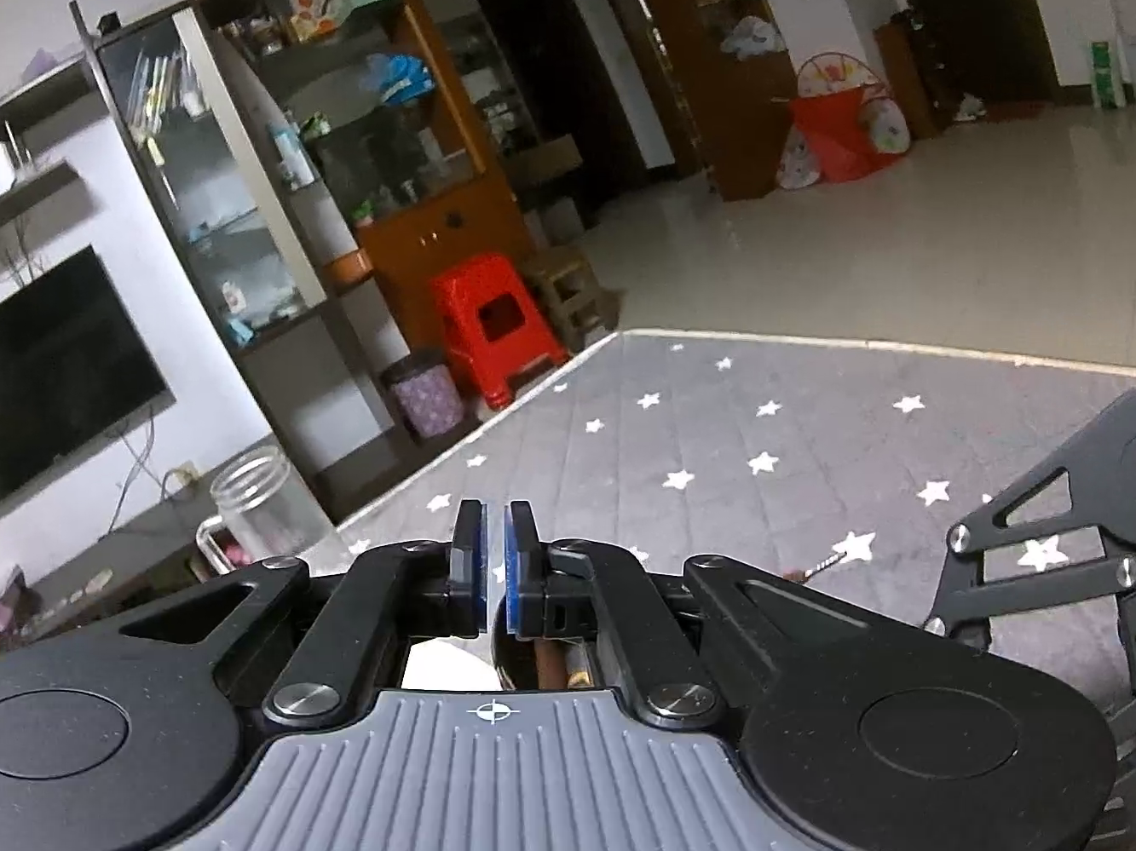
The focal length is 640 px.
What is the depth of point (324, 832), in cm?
4.4
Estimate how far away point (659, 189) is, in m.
4.29
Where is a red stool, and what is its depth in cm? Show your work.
Location: (485, 281)
Opposite edges: (452, 267), (518, 372)
Apparent size = sqrt((518 - 452)^2 + (372 - 267)^2) = 124 px
Real size ≈ 44.3 cm
Depth = focal length * real size / apparent size = 640 * 44.3 / 124 = 228.6 cm
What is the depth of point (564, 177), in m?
4.01
